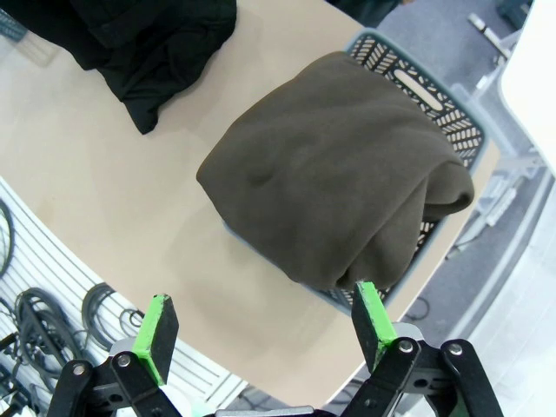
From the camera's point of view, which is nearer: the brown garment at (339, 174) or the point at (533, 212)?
the brown garment at (339, 174)
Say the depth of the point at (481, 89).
123.8 cm
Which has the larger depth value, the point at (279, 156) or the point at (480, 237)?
the point at (480, 237)
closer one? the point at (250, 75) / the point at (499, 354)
the point at (250, 75)
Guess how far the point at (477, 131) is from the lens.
35.7 cm
